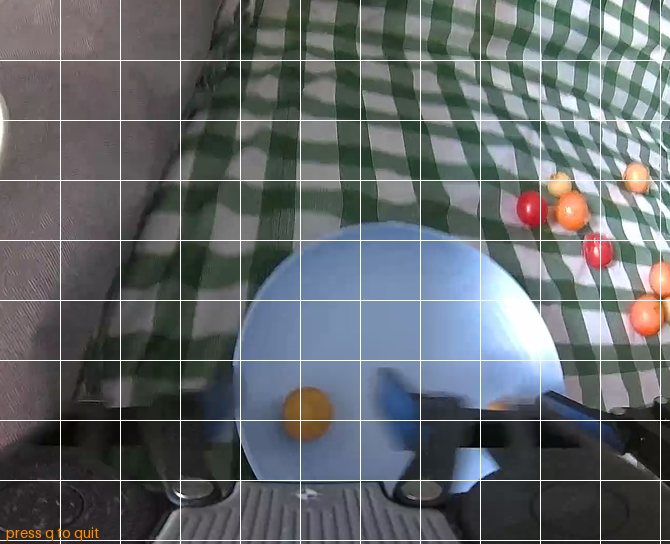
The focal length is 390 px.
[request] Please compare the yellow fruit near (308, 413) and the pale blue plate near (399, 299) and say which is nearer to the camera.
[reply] the yellow fruit
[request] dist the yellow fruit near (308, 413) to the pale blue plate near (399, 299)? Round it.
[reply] 9cm
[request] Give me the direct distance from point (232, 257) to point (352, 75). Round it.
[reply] 24cm
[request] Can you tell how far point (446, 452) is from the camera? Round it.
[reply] 7cm
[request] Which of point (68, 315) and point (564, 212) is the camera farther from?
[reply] point (564, 212)
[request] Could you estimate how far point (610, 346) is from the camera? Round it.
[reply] 25cm
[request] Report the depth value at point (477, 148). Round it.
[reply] 34cm
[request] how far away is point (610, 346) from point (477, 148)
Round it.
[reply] 21cm
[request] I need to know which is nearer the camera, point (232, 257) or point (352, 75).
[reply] point (232, 257)
